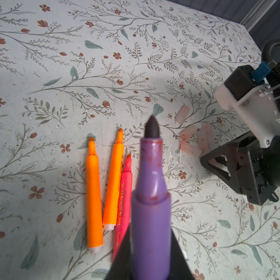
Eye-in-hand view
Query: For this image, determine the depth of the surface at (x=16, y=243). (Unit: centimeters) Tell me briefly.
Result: In camera coordinates, the surface at (x=16, y=243) has a depth of 15.2 cm.
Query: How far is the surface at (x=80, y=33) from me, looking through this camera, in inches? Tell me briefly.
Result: The surface at (x=80, y=33) has a depth from the camera of 11.3 in.
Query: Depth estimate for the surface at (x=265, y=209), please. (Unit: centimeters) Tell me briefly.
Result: The distance between the lens and the surface at (x=265, y=209) is 27.3 cm.
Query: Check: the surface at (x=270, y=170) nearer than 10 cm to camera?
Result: No
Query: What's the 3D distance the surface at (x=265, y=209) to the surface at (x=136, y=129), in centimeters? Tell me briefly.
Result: The 3D distance between the surface at (x=265, y=209) and the surface at (x=136, y=129) comes to 27.1 cm.
